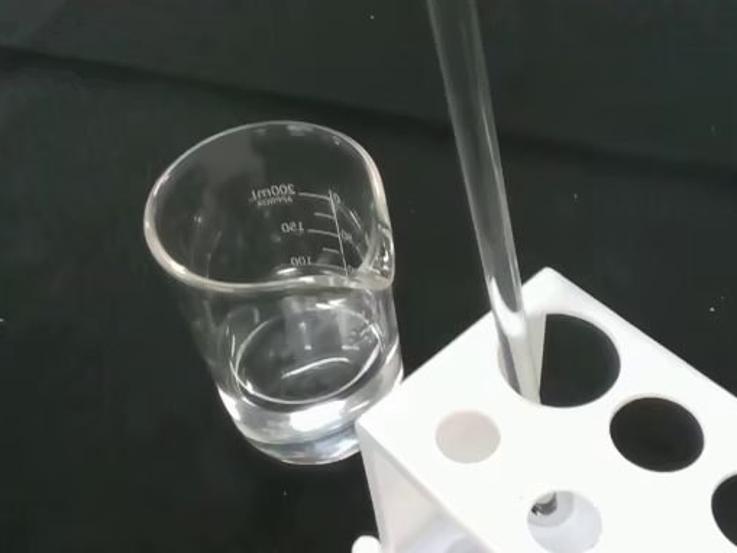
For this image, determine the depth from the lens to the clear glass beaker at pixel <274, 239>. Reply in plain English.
It's about 30.0 centimetres away.
